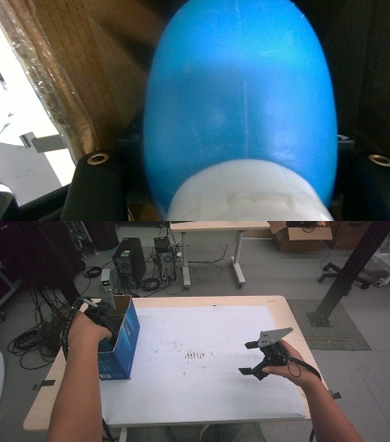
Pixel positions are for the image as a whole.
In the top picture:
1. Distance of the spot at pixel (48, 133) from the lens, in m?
0.285 meters.
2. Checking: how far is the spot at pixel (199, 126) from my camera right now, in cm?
7.0 centimeters.
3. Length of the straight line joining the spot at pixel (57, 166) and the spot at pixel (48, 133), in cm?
5.0 centimeters.
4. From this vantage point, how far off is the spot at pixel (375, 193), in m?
0.060 meters.
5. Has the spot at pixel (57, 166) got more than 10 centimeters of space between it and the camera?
Yes.
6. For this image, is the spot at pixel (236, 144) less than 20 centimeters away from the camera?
Yes.
